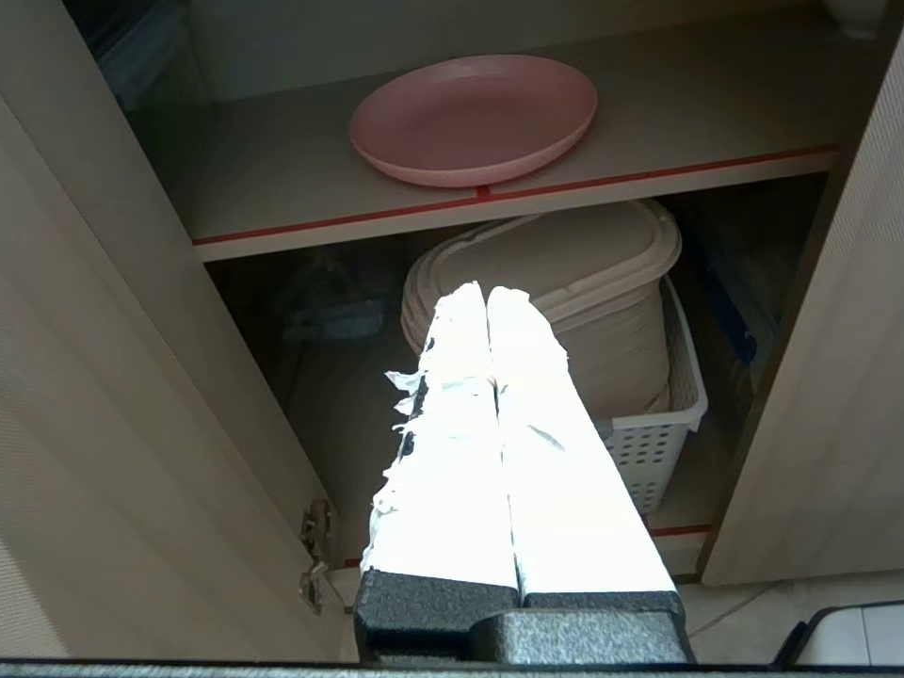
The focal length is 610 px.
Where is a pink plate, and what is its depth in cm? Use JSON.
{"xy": [476, 116], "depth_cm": 52.6}
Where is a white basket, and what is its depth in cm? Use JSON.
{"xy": [644, 436], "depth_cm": 58.0}
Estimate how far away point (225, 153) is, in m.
0.557
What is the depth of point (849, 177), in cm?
30.5
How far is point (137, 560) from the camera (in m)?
0.347
